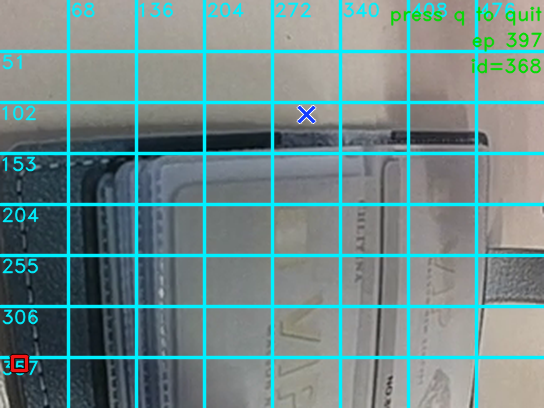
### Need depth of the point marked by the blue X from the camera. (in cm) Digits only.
13.0

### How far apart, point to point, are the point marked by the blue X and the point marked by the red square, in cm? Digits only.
8.2

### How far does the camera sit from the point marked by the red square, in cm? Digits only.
8.0

